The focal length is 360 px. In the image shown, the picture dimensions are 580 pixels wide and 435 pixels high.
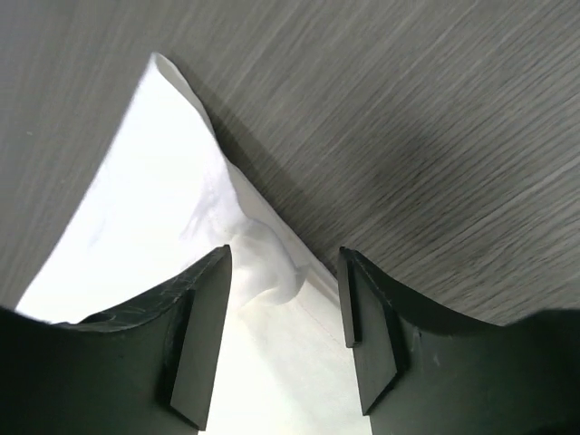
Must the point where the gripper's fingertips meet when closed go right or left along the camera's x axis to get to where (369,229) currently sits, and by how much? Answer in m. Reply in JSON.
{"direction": "right", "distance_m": 0.040}

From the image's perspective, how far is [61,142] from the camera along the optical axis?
0.293 meters

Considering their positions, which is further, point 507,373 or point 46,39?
point 46,39

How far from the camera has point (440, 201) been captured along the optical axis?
0.151m

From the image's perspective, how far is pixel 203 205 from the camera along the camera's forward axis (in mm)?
208

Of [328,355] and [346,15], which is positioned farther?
[328,355]

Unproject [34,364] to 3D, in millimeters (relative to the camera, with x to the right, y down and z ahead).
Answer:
(-32, 18, 43)

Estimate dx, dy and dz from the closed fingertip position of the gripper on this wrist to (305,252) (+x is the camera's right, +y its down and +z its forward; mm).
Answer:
(10, 1, 37)

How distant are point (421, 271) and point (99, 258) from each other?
25.0 centimetres

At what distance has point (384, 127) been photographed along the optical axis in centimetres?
15.8

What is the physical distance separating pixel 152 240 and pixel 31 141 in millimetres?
182

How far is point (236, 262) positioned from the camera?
0.196 m

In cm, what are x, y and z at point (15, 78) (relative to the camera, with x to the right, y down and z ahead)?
(-24.7, -12.4, 31.5)

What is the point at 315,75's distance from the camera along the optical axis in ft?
0.559

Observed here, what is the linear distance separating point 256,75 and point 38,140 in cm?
24.0

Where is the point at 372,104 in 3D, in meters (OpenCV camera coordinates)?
(0.037, -0.050, 0.159)

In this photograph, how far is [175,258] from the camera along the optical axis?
23.0 centimetres

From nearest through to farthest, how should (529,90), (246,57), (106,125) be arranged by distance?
(529,90) < (246,57) < (106,125)

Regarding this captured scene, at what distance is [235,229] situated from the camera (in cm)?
19.5

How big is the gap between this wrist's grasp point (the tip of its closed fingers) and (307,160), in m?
0.056

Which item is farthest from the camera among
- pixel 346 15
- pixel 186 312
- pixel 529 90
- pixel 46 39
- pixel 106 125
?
pixel 46 39

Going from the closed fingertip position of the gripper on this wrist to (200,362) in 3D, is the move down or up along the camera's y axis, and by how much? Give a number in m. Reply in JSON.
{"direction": "down", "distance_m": 0.026}

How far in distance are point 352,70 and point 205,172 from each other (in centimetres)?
9.8

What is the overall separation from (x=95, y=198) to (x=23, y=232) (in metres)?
0.142

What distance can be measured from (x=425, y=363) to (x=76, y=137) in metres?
0.306

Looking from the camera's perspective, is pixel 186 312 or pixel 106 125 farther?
pixel 106 125

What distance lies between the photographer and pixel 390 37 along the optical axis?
0.151 meters
